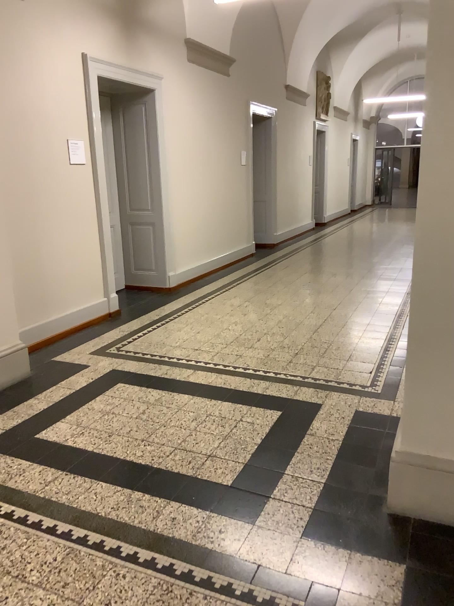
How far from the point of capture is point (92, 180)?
487 centimetres

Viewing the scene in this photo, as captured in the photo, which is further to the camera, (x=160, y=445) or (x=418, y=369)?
(x=160, y=445)

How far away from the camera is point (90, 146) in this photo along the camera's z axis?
15.7 ft

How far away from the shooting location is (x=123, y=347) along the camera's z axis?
425 centimetres

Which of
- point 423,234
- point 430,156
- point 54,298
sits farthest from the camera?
point 54,298

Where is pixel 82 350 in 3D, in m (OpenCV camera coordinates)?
(-1.20, 0.45, 4.21)

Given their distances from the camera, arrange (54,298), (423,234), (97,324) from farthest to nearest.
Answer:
(97,324) → (54,298) → (423,234)

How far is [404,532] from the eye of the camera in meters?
2.01

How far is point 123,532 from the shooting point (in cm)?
205

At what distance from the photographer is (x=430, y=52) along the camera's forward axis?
1816mm

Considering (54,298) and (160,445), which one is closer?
(160,445)

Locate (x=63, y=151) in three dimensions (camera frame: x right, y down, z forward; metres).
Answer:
(-1.44, -1.28, 4.46)

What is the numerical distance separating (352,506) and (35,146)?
3.58 m

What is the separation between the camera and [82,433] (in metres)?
2.84

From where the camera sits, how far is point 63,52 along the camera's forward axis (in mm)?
4402

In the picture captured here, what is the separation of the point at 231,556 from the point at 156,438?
3.25 feet

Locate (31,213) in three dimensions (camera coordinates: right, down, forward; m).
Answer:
(-1.60, -0.68, 4.12)

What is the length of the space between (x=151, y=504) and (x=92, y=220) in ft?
10.9

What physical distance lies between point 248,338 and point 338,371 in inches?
39.4

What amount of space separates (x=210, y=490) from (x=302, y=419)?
848 millimetres

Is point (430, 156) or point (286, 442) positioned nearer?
point (430, 156)

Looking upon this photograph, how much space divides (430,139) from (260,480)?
1.65m

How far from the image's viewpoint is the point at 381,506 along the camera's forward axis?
217 cm
